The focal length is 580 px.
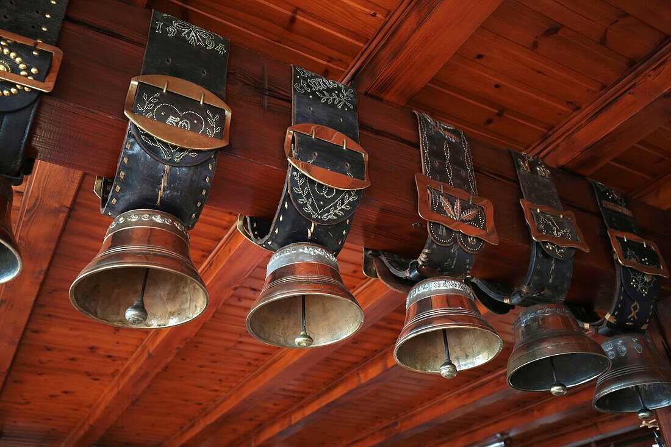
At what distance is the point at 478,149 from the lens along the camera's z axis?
212 centimetres

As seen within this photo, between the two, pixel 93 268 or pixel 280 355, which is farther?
pixel 280 355

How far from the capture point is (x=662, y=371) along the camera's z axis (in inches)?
81.0

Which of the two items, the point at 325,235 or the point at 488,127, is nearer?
the point at 325,235

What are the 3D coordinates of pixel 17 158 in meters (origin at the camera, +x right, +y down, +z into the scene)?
(-0.69, -0.14, 1.26)

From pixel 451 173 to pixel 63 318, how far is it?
8.32 ft

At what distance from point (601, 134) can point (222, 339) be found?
8.08 ft

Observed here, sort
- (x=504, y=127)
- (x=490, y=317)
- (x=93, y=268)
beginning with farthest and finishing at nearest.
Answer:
(x=490, y=317) > (x=504, y=127) > (x=93, y=268)

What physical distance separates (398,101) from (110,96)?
39.7 inches

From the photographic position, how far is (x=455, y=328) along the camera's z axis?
6.00 ft

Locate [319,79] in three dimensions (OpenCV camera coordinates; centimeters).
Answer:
(-5, -45, 181)

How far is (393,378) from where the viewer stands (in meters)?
3.84

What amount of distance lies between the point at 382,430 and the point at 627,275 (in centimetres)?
333

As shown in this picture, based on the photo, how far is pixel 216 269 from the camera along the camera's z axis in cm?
277

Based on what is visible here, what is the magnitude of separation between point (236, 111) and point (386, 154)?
19.9 inches

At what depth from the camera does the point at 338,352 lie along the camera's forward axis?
12.5 feet

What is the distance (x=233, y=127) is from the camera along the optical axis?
5.09ft

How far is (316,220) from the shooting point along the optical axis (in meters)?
1.53

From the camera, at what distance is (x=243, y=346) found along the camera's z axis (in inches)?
146

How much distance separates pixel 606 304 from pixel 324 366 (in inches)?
86.3

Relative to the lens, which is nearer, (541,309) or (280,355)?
(541,309)

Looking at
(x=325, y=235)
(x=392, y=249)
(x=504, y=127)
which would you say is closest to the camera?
(x=325, y=235)

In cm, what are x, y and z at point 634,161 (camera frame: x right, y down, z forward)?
(132, -28, 258)
